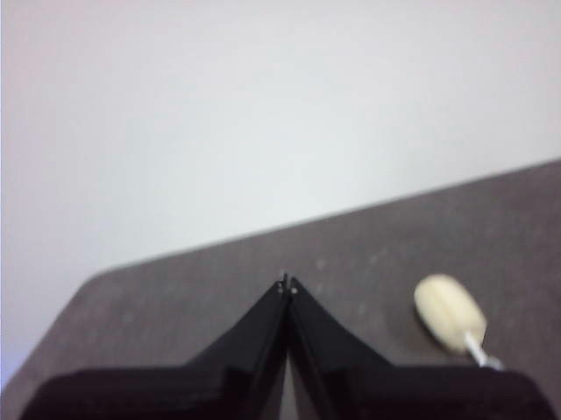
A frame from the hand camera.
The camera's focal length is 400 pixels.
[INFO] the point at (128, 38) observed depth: 0.660 meters
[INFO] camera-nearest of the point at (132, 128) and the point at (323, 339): the point at (323, 339)
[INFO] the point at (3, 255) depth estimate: 0.758 meters
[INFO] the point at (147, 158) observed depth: 0.729 meters
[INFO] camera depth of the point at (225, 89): 0.703 meters
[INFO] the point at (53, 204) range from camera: 0.738 meters
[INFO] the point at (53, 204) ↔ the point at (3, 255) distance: 0.147 meters
